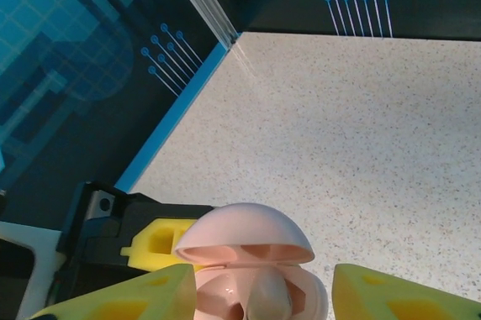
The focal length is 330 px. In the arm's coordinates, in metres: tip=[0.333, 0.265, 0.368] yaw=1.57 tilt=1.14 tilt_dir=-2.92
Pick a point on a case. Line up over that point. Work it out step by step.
Case: pixel (253, 277)
Where the gripper would land: (277, 288)
Error right in the image ≈ -0.010 m
Error up in the image ≈ 0.005 m
Image right, in the arm's axes = (cos(yaw), sin(yaw)) = (cos(1.57), sin(1.57)) = (0.001, 1.000)
Image up, in the arm's axes = (-sin(yaw), cos(yaw)) = (-1.000, 0.001)
Move = error right × image right + error up × image up = -0.010 × (0.001, 1.000) + 0.005 × (-1.000, 0.001) = (-0.005, -0.010) m
Target = tip + move = (0.333, 0.265) + (-0.005, -0.010) = (0.328, 0.255) m
Length of the move = √((-0.005)² + (-0.010)²) = 0.011 m
Lined up before moving (within 0.02 m)? 0.011 < 0.02, so yes
